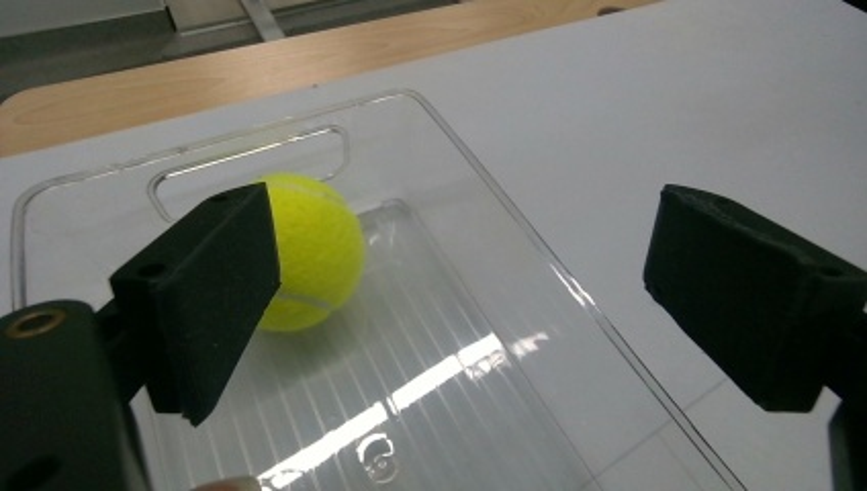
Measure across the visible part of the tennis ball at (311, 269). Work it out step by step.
Physical size ≈ 6.0 cm
Opposite edges: (311, 179), (311, 324)
Size in the image = 324 − 179 = 145 px
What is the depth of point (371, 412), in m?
0.191
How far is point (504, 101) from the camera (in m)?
0.333
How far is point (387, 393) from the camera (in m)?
0.197
